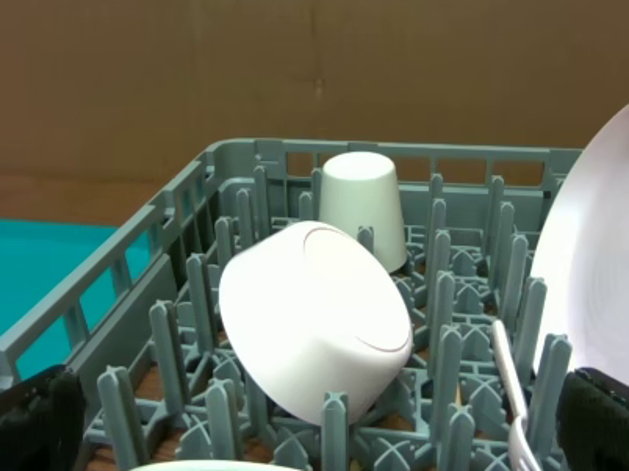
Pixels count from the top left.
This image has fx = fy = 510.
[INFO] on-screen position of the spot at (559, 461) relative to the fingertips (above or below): below
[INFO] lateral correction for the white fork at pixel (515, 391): right
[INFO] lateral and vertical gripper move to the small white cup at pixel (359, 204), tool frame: right by 3cm, then down by 9cm
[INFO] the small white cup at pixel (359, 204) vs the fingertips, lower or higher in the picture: higher
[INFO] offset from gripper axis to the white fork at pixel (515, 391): right by 11cm, then down by 15cm
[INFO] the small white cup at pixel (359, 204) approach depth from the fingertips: 28cm
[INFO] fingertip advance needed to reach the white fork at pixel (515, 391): 15cm
